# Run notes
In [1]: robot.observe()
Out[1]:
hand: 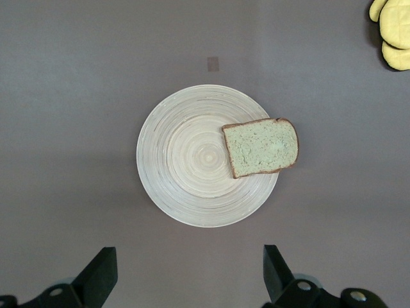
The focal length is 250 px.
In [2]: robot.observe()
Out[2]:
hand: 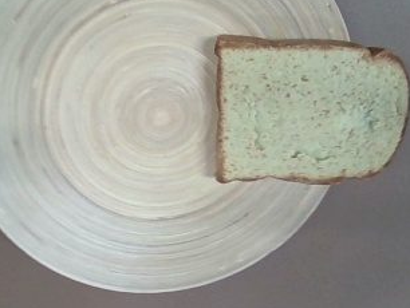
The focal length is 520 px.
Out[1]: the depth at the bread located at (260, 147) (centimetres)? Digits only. 49.8
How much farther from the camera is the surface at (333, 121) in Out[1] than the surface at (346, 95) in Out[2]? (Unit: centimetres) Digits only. 14.6
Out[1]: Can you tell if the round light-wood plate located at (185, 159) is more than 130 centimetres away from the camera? No.
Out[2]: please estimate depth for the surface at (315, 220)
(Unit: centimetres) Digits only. 50.0
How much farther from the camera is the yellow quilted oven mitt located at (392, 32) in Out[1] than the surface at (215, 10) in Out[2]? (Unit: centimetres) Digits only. 9.0
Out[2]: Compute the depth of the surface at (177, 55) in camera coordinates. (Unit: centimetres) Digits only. 40.0
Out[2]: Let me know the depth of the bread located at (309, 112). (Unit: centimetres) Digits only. 39.8
